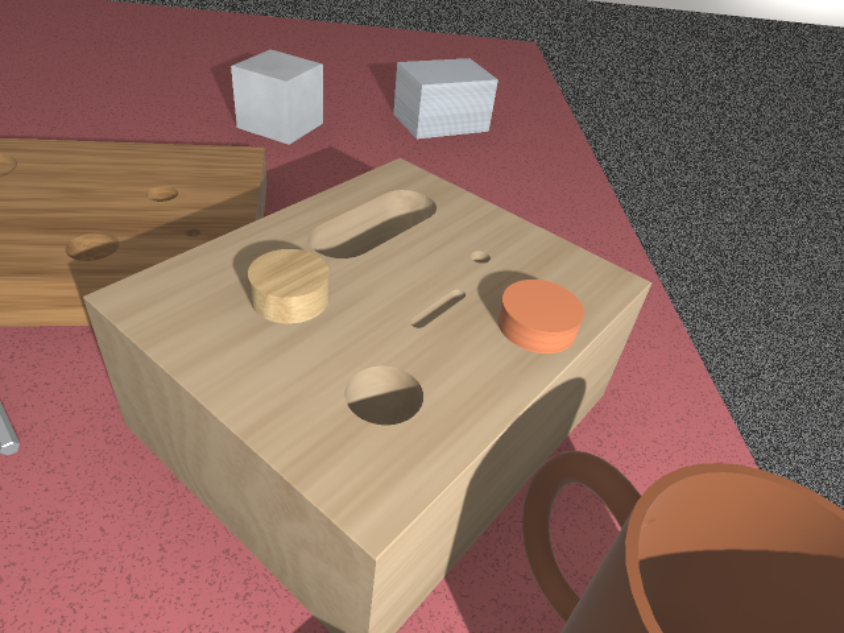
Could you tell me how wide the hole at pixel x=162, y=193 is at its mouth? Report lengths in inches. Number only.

0.7

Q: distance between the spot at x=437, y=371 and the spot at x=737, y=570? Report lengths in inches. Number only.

4.5

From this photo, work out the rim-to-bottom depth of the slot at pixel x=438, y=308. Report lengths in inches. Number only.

0.2

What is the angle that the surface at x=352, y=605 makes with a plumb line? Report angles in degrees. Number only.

0

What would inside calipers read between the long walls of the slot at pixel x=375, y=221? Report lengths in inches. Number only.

1.2

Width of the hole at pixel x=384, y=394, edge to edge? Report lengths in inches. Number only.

1.1

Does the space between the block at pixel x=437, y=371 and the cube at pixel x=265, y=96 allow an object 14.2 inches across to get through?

nope

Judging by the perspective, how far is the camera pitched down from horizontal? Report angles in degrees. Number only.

41

